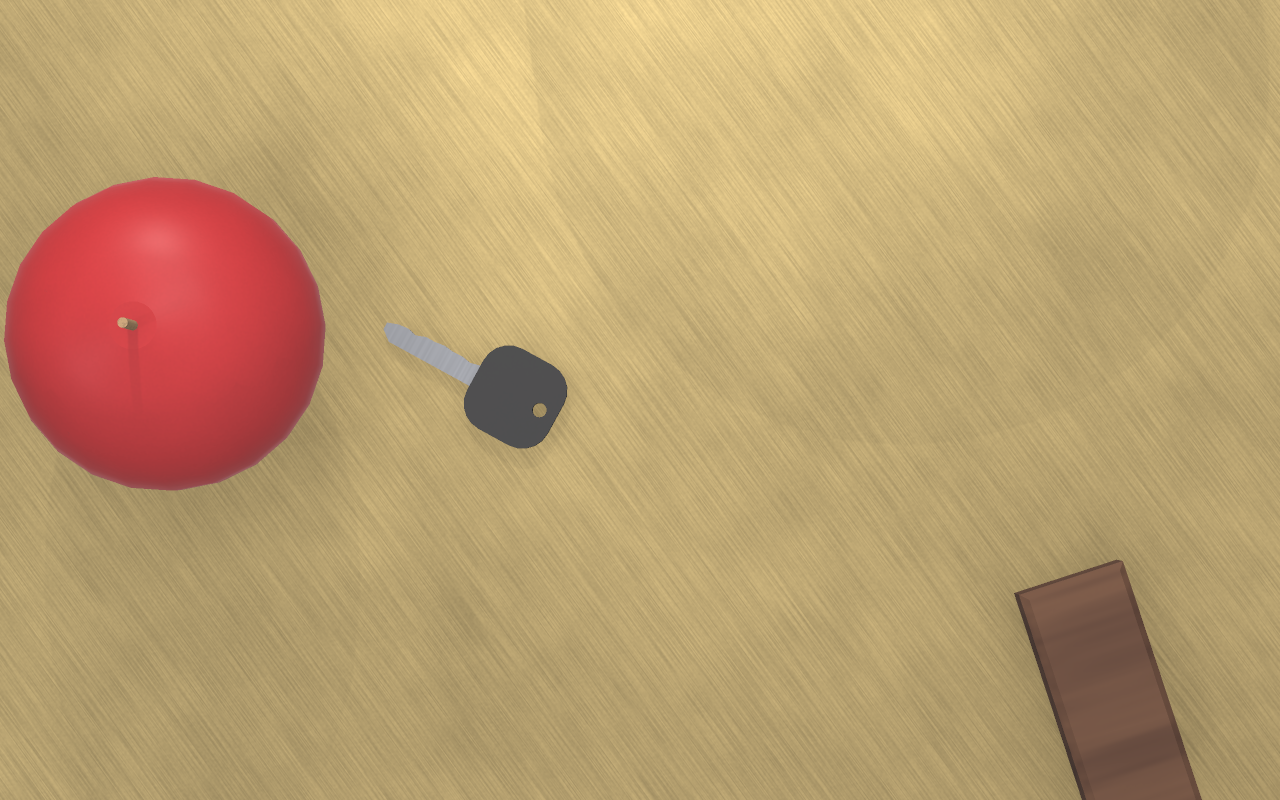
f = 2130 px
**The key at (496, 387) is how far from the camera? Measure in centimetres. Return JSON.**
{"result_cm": 59.2}

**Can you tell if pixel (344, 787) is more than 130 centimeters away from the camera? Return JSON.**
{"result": false}

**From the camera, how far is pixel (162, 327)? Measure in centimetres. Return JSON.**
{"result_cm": 52.1}

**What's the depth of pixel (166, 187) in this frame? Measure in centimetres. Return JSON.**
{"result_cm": 54.2}

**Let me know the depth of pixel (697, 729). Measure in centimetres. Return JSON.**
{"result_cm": 59.2}

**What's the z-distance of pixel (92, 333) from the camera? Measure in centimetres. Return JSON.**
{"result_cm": 52.1}

